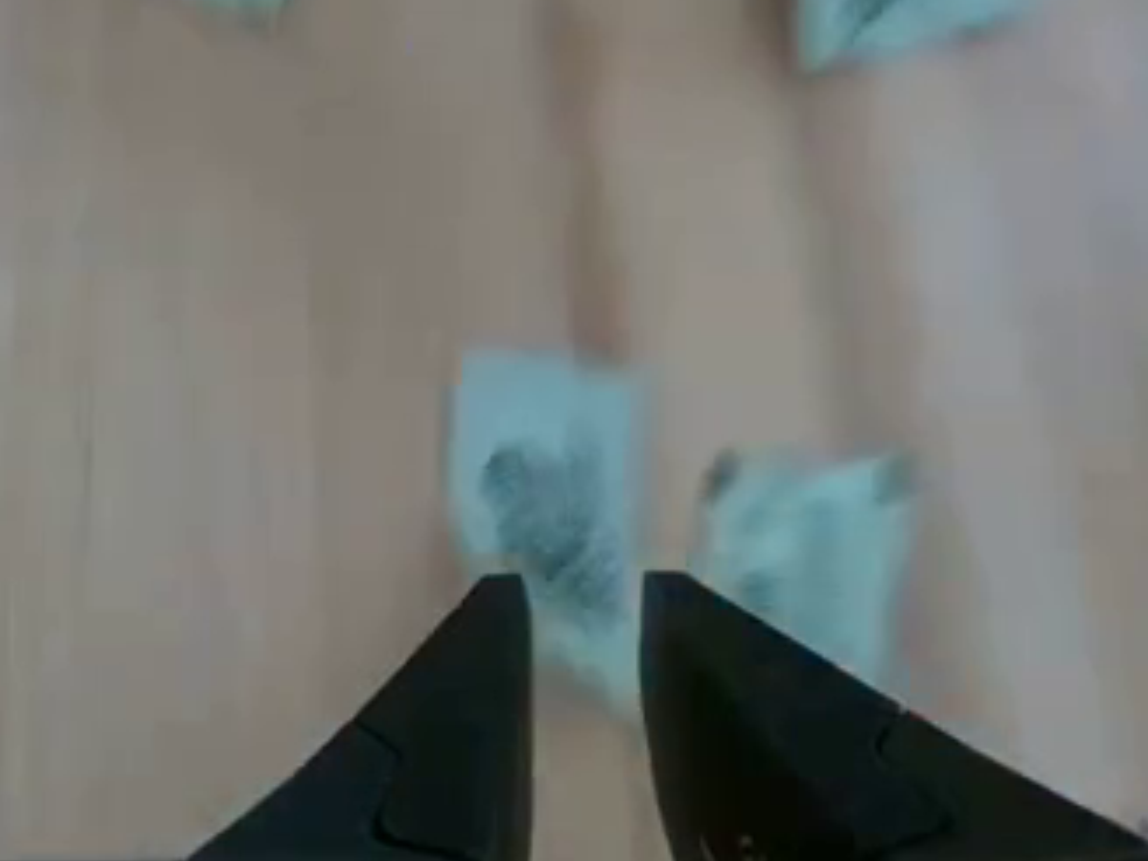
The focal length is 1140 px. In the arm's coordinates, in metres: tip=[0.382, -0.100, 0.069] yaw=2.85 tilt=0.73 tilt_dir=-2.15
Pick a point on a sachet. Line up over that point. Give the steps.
Sachet: pixel (544, 484)
Going straight down, the gripper lands at: (424, 686)
Error right in the picture ≈ 0.019 m
Error up in the picture ≈ 0.033 m
Picture right, in the arm's axes = (cos(yaw), sin(yaw)) = (cos(2.85), sin(2.85)) = (-0.958, 0.287)
Picture up, in the arm's axes = (-sin(yaw), cos(yaw)) = (-0.287, -0.958)
Move = error right * picture right + error up * picture up = 0.019 * (-0.958, 0.287) + 0.033 * (-0.287, -0.958) = (-0.028, -0.026) m
Target = tip + move = (0.382, -0.100) + (-0.028, -0.026) = (0.354, -0.126) m
Distance to move = sqrt((-0.028)^2 + (-0.026)^2) = 0.038 m
Lined up already (within 0.02 m)? 0.038 >= 0.02, so no
